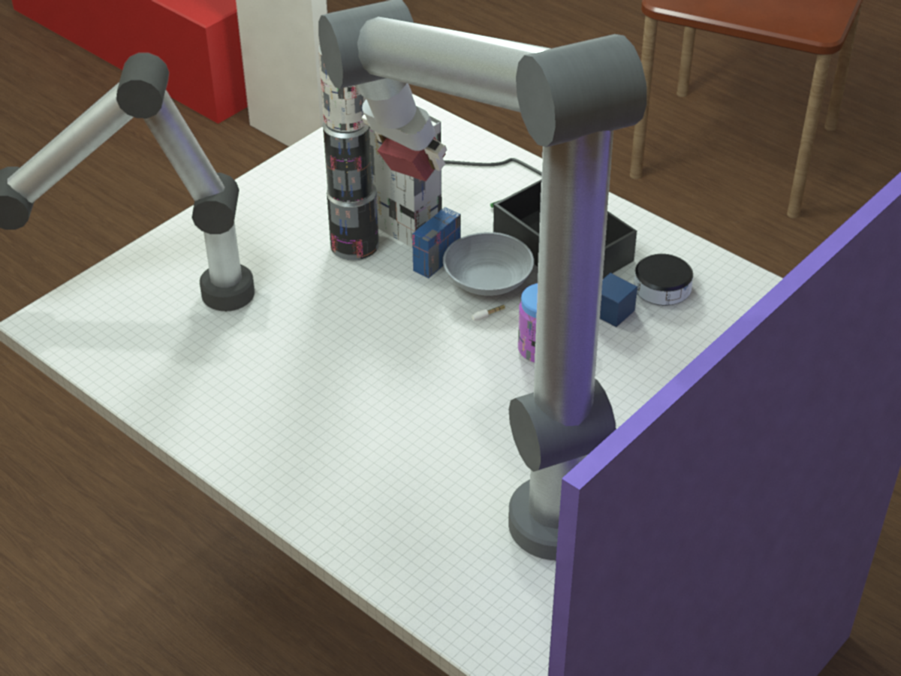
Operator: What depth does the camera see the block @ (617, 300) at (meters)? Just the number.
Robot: 2.09
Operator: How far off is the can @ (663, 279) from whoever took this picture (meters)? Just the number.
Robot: 2.14
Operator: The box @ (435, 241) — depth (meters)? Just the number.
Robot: 2.17
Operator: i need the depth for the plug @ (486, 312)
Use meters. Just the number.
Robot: 2.13
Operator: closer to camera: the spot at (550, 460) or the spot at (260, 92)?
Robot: spot at (550, 460)
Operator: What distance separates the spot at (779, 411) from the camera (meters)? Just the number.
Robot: 1.67
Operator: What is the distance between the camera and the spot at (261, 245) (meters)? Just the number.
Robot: 2.26
